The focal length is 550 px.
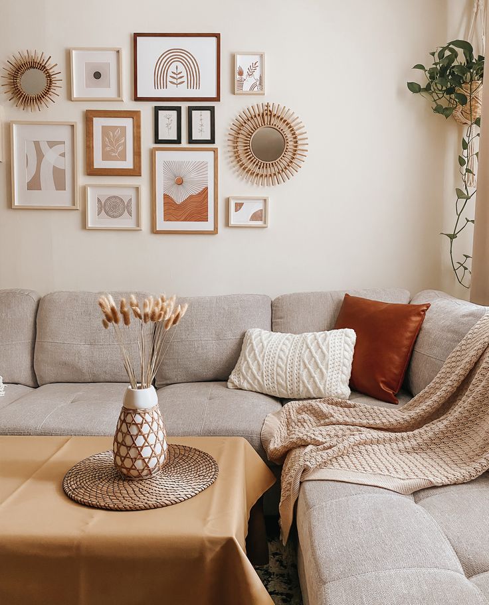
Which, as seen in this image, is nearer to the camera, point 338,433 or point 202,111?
point 338,433

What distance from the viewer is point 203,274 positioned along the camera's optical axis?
9.73 feet

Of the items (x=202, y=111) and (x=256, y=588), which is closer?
(x=256, y=588)

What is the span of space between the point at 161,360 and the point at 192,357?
0.15m

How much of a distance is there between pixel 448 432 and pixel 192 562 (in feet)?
3.24

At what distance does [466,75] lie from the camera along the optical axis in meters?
2.71

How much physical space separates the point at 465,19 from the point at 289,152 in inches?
44.0

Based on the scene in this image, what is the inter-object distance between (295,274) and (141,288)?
2.76ft

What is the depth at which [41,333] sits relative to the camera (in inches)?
104

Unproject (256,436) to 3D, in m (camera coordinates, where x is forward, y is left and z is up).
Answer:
(1.97, -0.04, -0.48)

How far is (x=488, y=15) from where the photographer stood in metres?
2.53

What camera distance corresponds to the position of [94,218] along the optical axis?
9.59ft

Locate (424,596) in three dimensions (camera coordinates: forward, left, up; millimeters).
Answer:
(1007, -331, -541)

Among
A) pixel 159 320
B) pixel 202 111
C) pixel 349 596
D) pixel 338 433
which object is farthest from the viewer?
pixel 202 111

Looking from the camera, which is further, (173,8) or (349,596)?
(173,8)

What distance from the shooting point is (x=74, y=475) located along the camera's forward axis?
137 centimetres

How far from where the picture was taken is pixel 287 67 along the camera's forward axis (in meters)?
2.85

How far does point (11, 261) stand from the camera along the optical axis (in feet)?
9.74

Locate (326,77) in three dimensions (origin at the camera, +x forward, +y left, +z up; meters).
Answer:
(2.86, -0.43, 1.17)

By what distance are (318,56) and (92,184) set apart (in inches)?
53.5

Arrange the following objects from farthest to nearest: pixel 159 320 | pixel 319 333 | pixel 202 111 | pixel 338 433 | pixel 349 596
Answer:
1. pixel 202 111
2. pixel 319 333
3. pixel 338 433
4. pixel 159 320
5. pixel 349 596

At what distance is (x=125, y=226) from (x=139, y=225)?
0.24 ft

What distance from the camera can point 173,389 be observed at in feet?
8.05
